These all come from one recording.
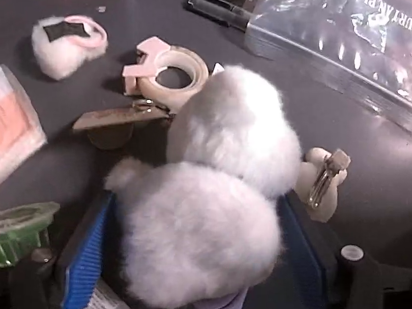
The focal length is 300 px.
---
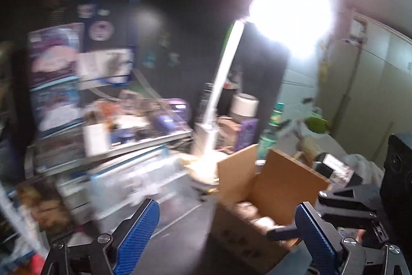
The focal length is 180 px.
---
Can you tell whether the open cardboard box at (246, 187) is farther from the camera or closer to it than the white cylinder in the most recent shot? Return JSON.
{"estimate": "closer"}
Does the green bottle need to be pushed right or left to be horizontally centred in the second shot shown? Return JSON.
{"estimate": "left"}
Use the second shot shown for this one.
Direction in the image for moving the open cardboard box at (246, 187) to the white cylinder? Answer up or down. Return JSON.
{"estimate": "up"}
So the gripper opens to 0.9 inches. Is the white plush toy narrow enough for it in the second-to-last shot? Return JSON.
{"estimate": false}
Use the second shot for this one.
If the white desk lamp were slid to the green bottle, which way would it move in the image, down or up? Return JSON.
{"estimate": "down"}
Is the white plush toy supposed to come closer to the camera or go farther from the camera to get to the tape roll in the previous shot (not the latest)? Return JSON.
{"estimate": "farther"}
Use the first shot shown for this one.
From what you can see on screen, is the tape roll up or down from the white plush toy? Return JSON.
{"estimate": "up"}
